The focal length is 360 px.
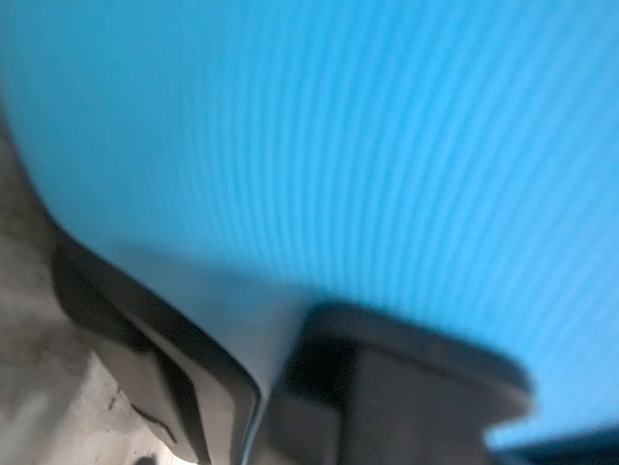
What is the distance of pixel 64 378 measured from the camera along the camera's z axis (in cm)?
8.4

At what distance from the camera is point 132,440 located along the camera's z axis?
0.148 meters

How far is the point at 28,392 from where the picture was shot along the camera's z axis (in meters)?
0.070

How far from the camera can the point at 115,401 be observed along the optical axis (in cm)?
12.1

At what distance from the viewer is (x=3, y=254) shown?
5.7 centimetres
